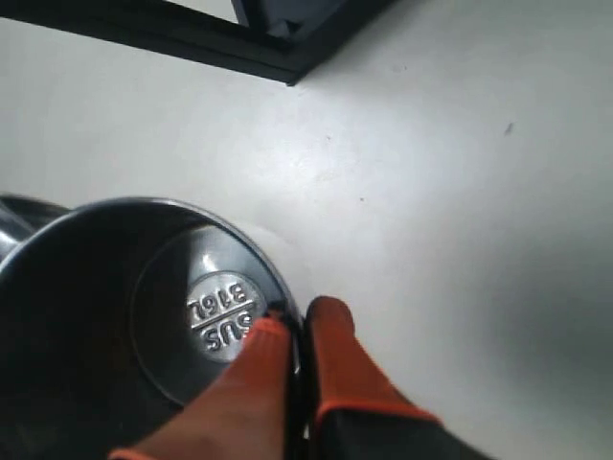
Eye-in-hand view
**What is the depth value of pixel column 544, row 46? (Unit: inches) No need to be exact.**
It's about 7 in away.

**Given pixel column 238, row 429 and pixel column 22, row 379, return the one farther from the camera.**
Pixel column 22, row 379 is more distant.

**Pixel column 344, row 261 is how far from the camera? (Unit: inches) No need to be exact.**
Looks like 10 in.

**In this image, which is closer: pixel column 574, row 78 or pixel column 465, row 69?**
It's pixel column 574, row 78.

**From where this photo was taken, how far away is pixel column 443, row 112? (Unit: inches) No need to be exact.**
Approximately 8 in.

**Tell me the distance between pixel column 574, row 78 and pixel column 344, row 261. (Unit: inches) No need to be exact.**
Straight line: 5 in.

